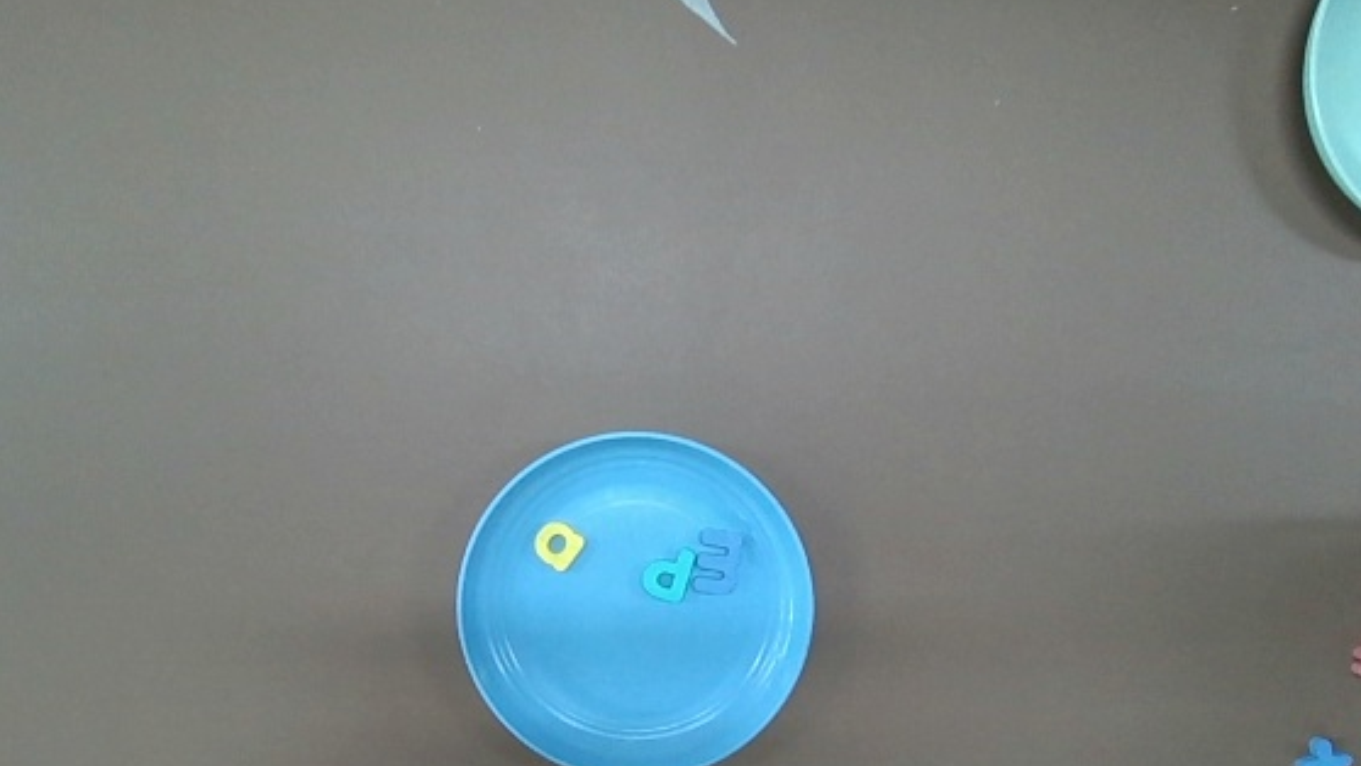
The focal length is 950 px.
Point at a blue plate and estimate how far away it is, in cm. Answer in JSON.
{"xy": [640, 652], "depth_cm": 54.8}
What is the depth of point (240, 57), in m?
0.515
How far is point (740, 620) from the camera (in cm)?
54.3
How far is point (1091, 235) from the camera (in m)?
0.528
